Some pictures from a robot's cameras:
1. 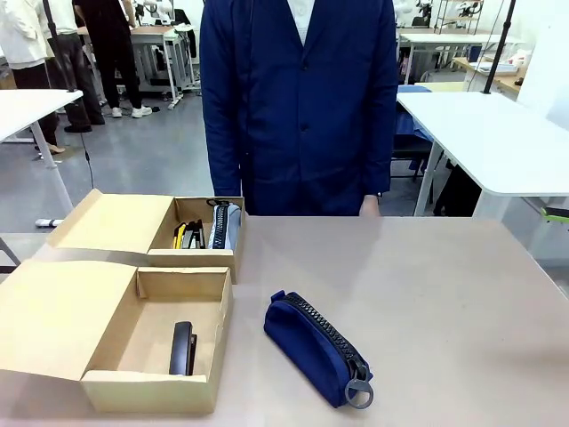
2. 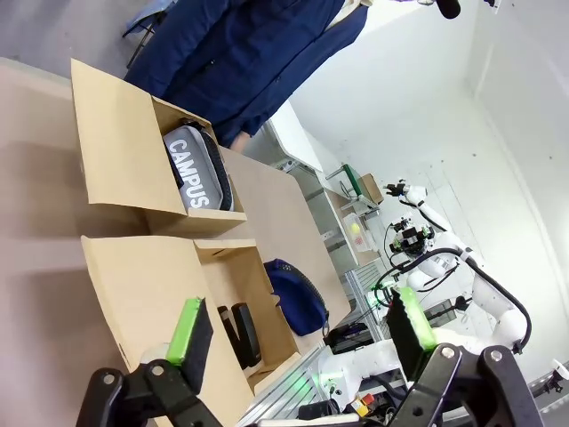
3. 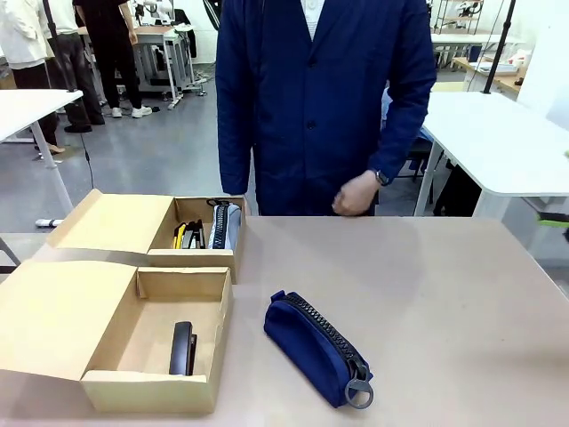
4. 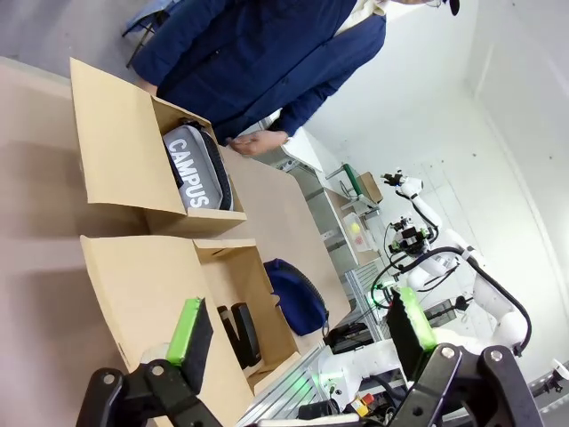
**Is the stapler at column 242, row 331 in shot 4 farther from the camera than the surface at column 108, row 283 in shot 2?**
yes

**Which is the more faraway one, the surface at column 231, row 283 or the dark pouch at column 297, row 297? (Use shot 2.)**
the dark pouch at column 297, row 297

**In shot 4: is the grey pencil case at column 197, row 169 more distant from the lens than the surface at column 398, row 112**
no

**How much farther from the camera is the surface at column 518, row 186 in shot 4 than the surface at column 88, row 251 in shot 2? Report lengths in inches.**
101.4 inches

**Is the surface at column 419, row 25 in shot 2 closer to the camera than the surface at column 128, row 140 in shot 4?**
no

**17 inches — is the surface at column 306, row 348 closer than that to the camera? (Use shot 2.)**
no

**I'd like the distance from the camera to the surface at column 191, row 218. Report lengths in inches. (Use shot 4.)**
18.9 inches

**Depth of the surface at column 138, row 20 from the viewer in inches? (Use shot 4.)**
66.2 inches

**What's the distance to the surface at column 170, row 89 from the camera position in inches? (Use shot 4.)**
29.0 inches

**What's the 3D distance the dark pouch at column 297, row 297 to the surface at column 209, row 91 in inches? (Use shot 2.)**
22.3 inches

